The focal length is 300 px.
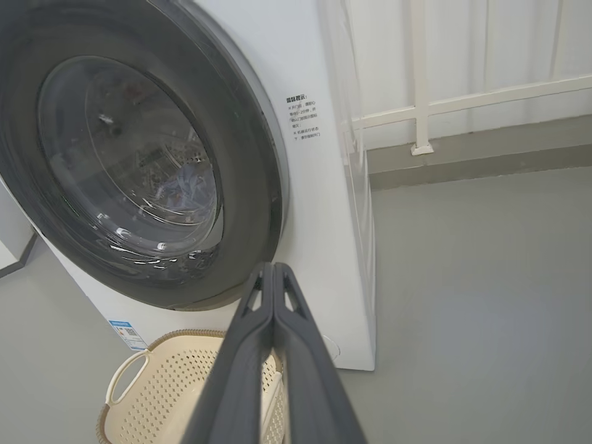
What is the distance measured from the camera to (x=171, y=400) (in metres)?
0.544

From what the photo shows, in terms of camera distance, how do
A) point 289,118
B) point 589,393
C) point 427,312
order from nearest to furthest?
point 289,118 → point 589,393 → point 427,312

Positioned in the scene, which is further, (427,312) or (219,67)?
(427,312)

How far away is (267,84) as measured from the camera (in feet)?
0.989

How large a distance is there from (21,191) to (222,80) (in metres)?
0.394

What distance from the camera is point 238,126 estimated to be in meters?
0.288

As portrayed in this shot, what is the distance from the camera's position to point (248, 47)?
286mm

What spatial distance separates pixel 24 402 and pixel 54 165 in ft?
2.024

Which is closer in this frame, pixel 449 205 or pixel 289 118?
pixel 289 118

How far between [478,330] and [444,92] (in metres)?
0.752

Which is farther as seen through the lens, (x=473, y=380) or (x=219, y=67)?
(x=473, y=380)

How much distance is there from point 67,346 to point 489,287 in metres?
1.052

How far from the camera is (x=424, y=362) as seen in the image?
53.6 cm

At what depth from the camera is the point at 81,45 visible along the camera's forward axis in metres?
0.298

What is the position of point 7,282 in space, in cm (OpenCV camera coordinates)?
(-128.9, 27.4, 118.7)

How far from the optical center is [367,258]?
502 millimetres

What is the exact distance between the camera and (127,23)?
0.864ft

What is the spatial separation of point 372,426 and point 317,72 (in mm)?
494

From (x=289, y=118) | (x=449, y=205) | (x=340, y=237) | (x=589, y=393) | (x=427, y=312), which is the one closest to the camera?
(x=289, y=118)

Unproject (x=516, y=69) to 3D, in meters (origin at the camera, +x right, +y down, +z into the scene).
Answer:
(0.651, -0.452, 0.928)

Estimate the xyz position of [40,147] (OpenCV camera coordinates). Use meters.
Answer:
(-0.376, -0.110, 0.399)

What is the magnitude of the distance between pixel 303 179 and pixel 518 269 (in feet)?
1.896

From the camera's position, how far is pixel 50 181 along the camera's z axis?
426 millimetres
